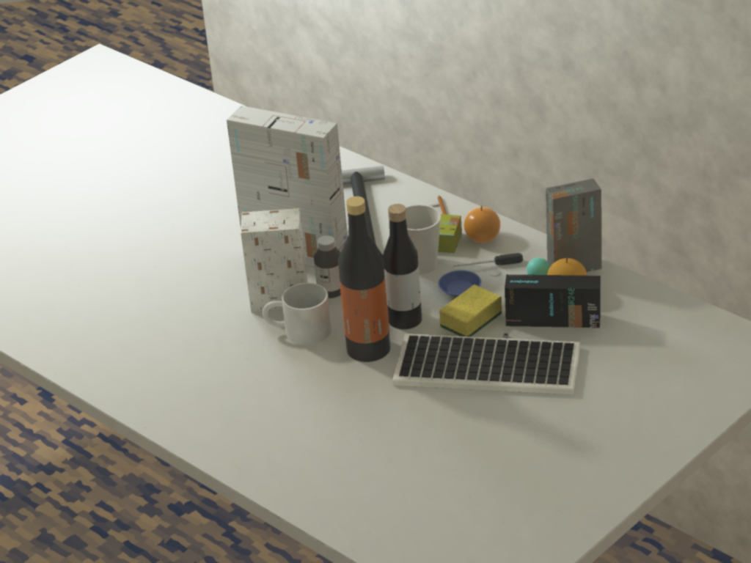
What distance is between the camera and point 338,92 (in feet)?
14.220

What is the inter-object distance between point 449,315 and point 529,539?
1.785ft

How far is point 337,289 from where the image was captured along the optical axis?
3.452 m

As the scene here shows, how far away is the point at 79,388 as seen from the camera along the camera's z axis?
3.292 meters

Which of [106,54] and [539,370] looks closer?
[539,370]

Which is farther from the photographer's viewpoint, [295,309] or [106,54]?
[106,54]

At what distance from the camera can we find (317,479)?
10.027 ft

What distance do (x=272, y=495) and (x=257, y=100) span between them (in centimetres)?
171.1

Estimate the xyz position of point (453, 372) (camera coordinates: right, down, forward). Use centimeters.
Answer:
(13.0, 15.2, 322.9)

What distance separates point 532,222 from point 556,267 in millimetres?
709

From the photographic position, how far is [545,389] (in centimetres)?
318.7

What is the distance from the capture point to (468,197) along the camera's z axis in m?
4.193

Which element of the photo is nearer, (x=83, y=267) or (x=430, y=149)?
(x=83, y=267)

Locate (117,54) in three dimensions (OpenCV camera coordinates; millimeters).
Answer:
(-568, -500, 4272)

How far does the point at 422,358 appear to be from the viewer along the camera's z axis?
3.268 metres

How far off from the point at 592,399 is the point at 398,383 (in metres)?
0.324

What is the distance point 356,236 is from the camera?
10.420ft
